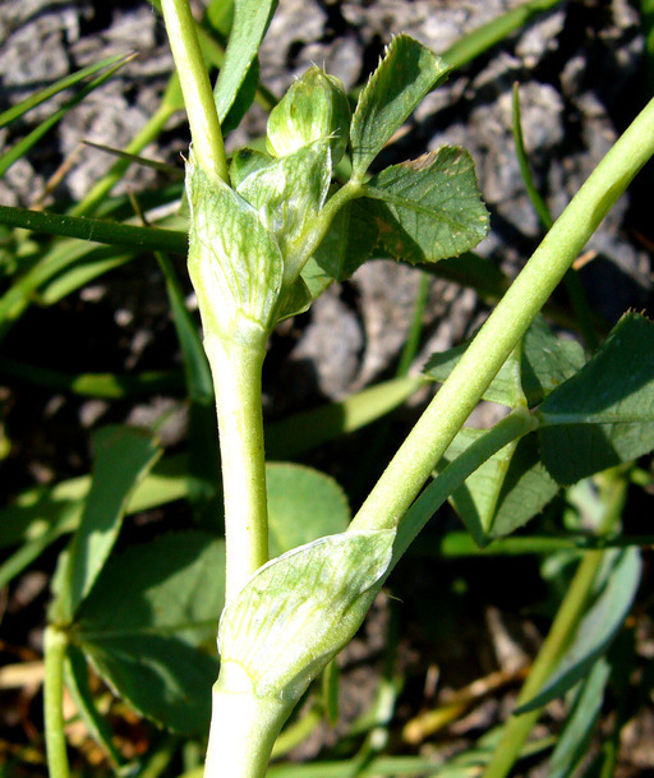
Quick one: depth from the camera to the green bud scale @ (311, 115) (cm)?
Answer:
Approximately 7.2cm.
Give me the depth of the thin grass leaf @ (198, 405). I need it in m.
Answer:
Approximately 0.105m.
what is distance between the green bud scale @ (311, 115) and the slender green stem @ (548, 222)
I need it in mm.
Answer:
Approximately 31mm.
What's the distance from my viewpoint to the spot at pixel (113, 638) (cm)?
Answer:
Approximately 9.7cm.
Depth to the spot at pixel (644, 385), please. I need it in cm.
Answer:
Approximately 8.2cm.
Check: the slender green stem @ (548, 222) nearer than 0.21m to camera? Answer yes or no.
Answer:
Yes.
